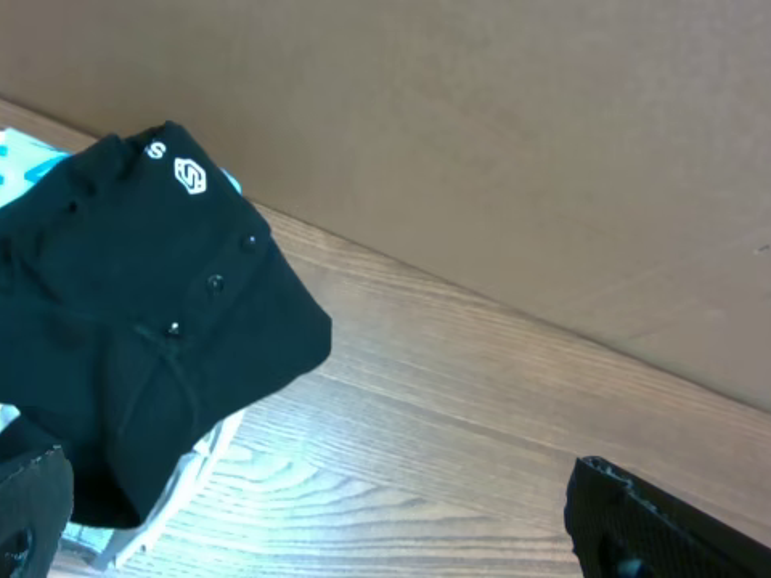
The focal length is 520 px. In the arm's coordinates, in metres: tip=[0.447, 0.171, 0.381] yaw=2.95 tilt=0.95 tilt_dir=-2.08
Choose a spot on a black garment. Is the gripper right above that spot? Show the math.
Black garment: at (121, 315)
Spot straight below the gripper: (151, 506)
Offset right in the picture ≈ -0.034 m
Offset up in the picture ≈ 0.098 m
Picture right, in the arm's axes = (cos(yaw), sin(yaw)) = (cos(2.95), sin(2.95)) = (-0.982, 0.190)
Picture up, in the arm's axes = (-sin(yaw), cos(yaw)) = (-0.190, -0.982)
Move = offset right * picture right + offset up * picture up = -0.034 * (-0.982, 0.190) + 0.098 * (-0.190, -0.982) = (0.015, -0.103) m
Goal = tip + move = (0.447, 0.171) + (0.015, -0.103) = (0.462, 0.068) m
Distance to move = sqrt(0.015^2 + (-0.103)^2) = 0.104 m
Lined up (within 0.02 m)? 0.104 >= 0.02, so no
